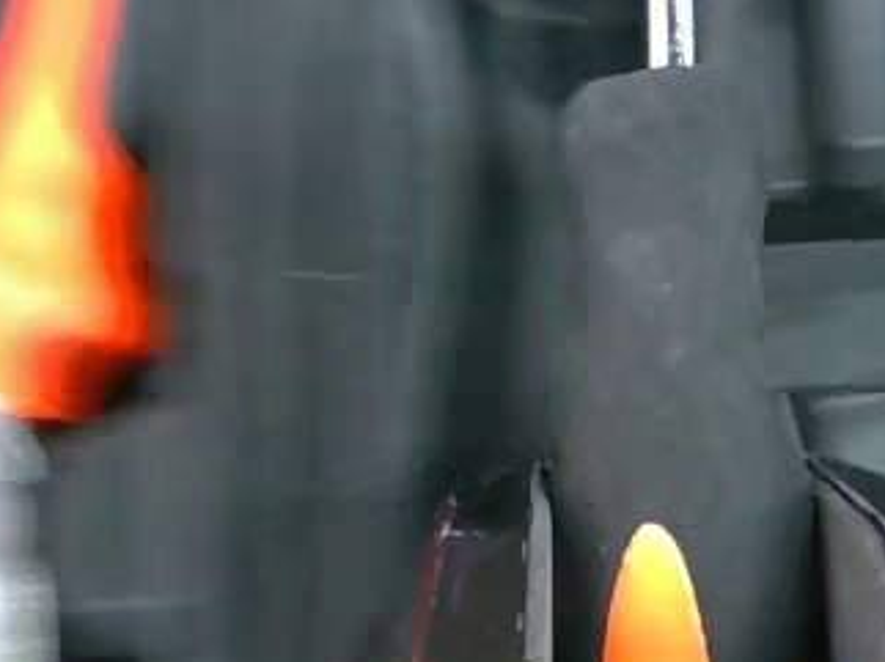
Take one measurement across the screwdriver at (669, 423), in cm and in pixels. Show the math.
True size: about 1.9 cm
Edge pixels: (548, 426), (790, 421)
Size in pixels = sqrt((790 - 548)^2 + (426 - 421)^2) = 242 px
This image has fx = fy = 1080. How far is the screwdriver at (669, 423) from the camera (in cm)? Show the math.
Depth = focal length * true size / size in pixels = 1080 * 1.9 / 242 = 8.5 cm
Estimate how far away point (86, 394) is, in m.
0.101
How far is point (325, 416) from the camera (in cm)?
10.2
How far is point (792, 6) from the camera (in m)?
0.112
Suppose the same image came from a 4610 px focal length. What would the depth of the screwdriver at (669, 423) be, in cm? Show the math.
Depth = focal length * true size / size in pixels = 4610 * 1.9 / 242 = 36.2 cm
